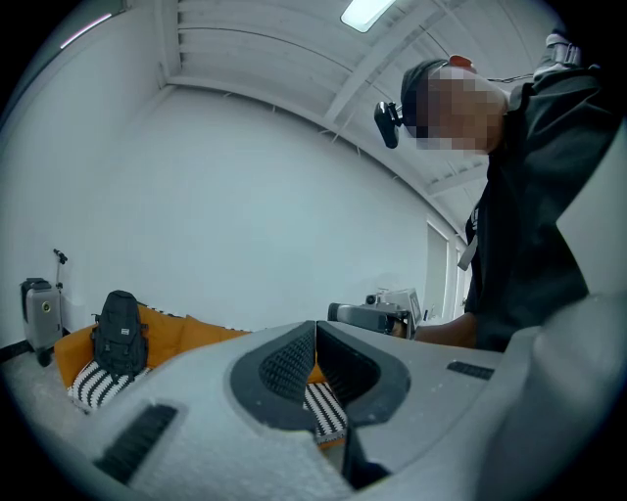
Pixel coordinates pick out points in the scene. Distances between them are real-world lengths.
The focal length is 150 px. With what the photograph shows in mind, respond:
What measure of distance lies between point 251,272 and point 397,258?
1592 mm

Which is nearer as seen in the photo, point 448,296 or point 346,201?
point 346,201

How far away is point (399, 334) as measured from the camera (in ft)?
0.65

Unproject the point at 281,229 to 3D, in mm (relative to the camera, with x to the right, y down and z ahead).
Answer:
(-251, -158, 1125)

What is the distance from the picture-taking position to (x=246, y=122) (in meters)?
1.07

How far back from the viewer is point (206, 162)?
92.2 cm

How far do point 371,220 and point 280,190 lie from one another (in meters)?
0.99

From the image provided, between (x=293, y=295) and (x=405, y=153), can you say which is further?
(x=405, y=153)

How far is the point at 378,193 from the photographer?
1.64 m

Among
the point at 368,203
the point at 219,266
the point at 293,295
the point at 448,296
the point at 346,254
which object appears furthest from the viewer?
the point at 448,296

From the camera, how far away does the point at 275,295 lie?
1.06 metres

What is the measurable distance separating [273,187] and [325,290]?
0.96m

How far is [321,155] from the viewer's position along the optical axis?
1.36 metres

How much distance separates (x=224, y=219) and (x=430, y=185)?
2.75 metres

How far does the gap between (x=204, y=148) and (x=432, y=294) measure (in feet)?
11.43

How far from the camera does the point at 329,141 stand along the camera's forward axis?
1.43m

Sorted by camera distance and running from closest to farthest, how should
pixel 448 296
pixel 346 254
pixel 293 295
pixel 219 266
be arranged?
pixel 219 266 → pixel 293 295 → pixel 346 254 → pixel 448 296

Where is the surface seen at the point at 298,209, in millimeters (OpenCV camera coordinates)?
(-130, -332, 1198)

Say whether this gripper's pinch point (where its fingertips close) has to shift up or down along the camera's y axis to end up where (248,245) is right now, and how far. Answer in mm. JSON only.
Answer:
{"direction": "up", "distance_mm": 87}

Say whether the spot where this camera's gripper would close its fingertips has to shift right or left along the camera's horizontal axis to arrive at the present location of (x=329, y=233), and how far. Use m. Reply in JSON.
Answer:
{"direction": "right", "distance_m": 0.131}

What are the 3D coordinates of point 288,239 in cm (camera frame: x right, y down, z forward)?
(-19.9, -8.2, 113.9)

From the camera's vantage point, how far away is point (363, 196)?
59.98 inches

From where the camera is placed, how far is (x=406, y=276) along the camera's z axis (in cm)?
169.7

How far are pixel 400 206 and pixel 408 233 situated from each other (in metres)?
0.38

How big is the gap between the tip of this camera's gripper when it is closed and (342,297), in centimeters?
125.1

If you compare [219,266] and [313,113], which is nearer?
[219,266]

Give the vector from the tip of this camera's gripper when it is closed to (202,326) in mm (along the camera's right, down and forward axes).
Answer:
(-710, 431, 626)
